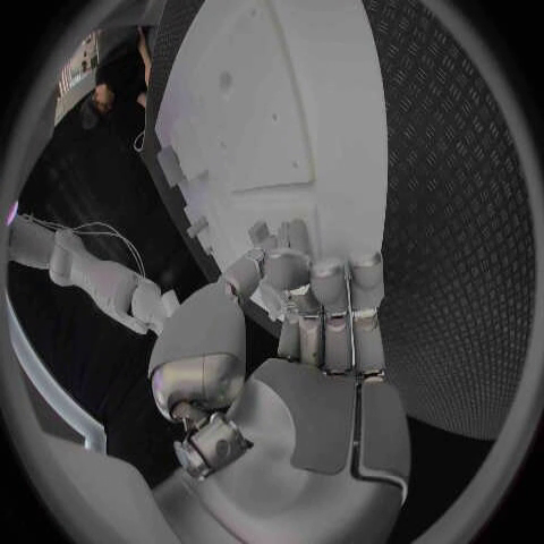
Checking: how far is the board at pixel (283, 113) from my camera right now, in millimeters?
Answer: 81 millimeters
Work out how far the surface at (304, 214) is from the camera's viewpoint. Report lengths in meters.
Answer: 0.120 meters
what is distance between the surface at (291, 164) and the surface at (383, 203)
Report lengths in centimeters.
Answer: 6.7 centimeters
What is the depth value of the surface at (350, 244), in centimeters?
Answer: 11.4 centimeters
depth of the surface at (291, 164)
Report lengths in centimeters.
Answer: 10.0 centimeters
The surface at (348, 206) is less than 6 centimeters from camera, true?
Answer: No
